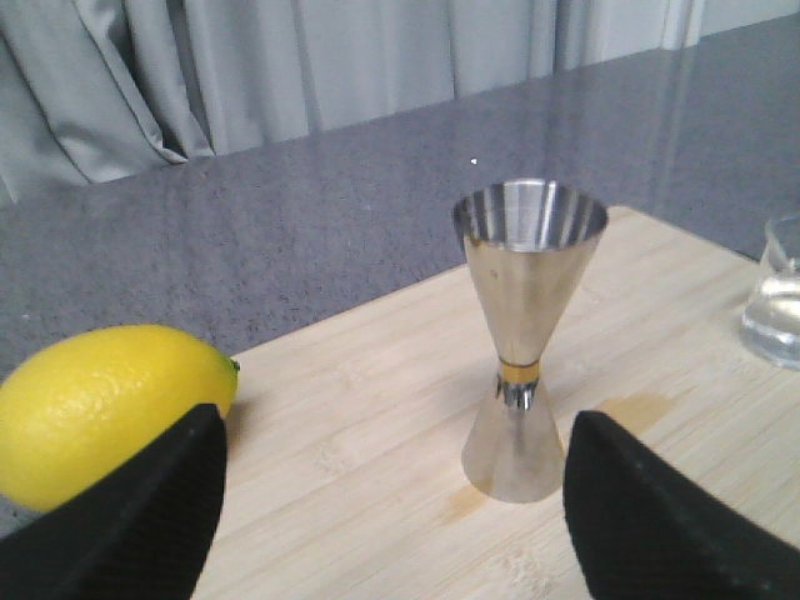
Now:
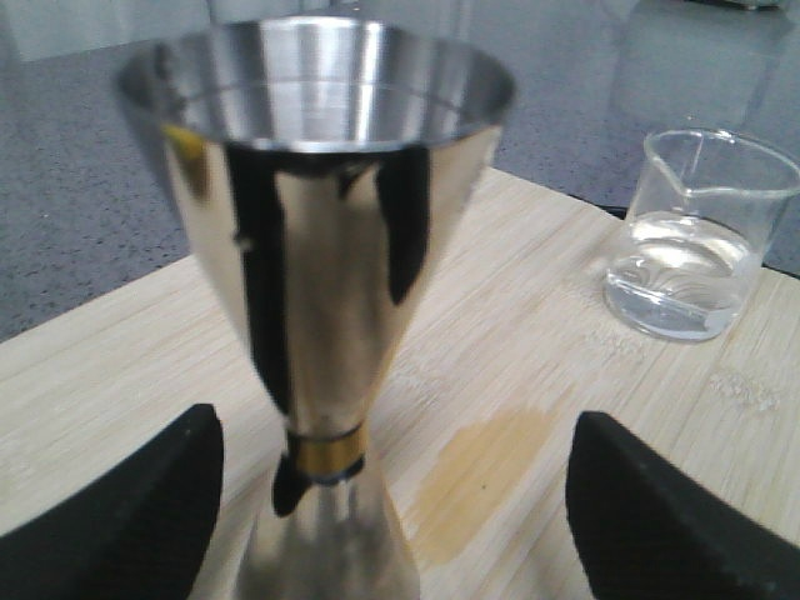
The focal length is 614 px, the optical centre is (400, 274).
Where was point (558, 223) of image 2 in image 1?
[717, 273]
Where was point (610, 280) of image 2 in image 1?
[744, 320]
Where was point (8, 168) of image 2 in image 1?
[324, 208]
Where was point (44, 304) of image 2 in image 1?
[351, 296]
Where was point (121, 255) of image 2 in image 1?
[394, 270]
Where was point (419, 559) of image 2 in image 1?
hidden
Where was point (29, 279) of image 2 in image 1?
[342, 281]
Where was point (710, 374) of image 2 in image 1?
out of view
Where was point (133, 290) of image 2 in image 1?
[407, 292]
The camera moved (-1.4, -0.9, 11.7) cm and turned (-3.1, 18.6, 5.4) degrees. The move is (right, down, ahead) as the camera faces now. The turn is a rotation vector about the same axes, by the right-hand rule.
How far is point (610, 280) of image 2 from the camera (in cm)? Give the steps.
In image 1: (744, 320)
Lens distortion: small
Corrected for the turn = (744, 320) rotated by (3.1, -18.6, -5.4) degrees = (516, 263)
Disparity in x = 516 − 610 = -94 px
Pixels from centre = 516 − 400 = 116 px
Depth = (focal length × move right − pixels from centre × move ahead) / disparity = (614 × (-1.4) − 116 × 11.7) / (-94) = (-859.6 − 1357.2) / (-94) = -2216.8 / (-94) = 23.6 cm
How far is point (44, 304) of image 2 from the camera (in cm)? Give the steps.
In image 1: (351, 296)
Lens distortion: small
Corrected for the turn = (351, 296) rotated by (3.1, -18.6, -5.4) degrees = (139, 278)
Disparity in x = 139 − 44 = 95 px
Pixels from centre = 139 − 400 = -261 px
Depth = (focal length × move right − pixels from centre × move ahead) / disparity = (614 × (-1.4) − (-261) × 11.7) / 95 = (-859.6 − (-3053.7)) / 95 = 2194.1 / 95 = 23.1 cm
